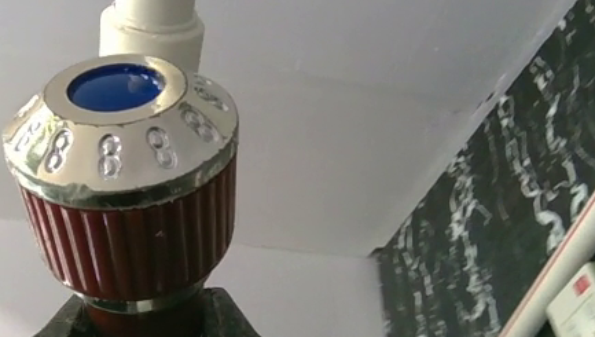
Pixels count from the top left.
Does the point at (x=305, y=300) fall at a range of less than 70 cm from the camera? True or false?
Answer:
False
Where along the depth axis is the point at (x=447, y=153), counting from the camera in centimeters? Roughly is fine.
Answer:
82 cm
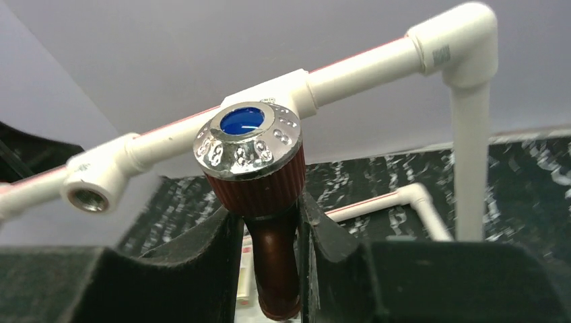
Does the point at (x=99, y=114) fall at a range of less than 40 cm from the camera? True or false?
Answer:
False
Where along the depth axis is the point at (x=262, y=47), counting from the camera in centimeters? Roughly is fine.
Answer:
60 cm
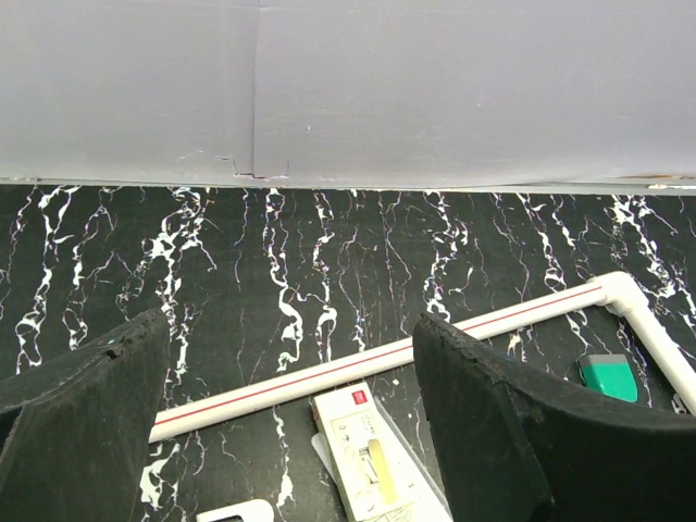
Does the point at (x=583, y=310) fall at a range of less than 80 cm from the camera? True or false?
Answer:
True
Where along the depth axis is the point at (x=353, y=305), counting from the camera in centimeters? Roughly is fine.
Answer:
54 cm
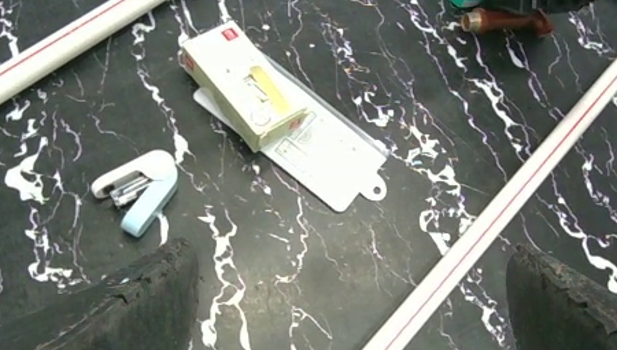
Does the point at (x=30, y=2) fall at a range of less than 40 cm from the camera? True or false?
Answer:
False
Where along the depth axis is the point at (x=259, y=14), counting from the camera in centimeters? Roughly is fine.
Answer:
60 cm
